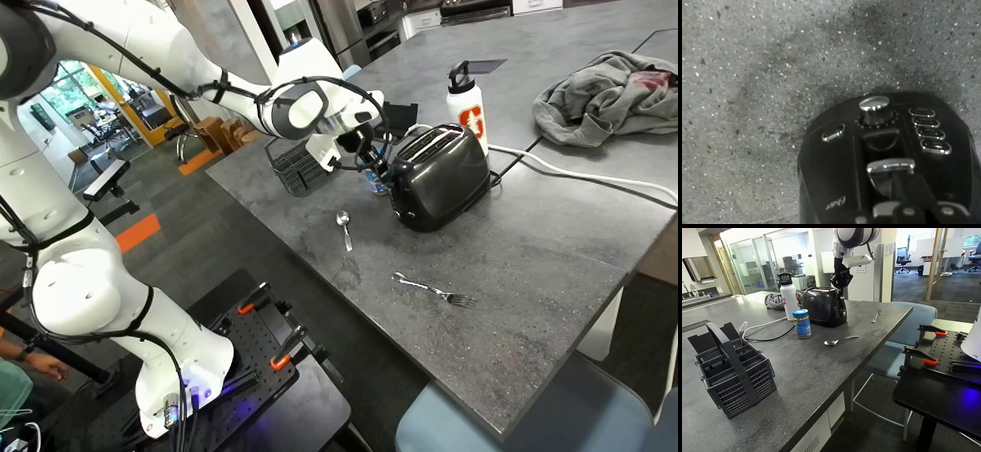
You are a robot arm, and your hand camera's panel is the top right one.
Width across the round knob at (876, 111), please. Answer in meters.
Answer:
About 0.022 meters
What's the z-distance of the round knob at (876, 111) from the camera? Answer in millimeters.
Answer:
About 251 millimeters
